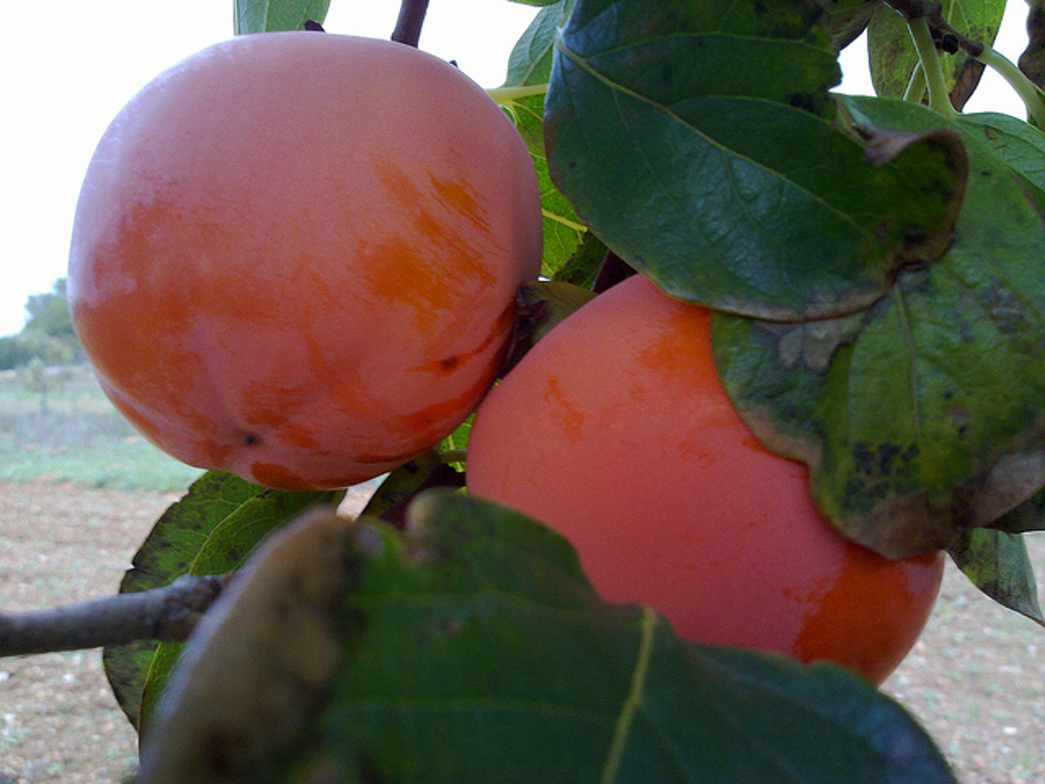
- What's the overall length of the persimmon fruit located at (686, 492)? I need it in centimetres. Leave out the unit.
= 6.8
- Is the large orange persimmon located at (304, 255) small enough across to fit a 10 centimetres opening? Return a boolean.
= true
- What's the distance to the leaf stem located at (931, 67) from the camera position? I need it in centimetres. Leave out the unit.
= 24.9
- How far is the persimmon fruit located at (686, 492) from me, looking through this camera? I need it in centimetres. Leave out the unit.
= 19.8
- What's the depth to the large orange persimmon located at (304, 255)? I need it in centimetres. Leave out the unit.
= 20.6
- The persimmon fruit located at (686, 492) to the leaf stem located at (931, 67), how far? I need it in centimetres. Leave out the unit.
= 10.1
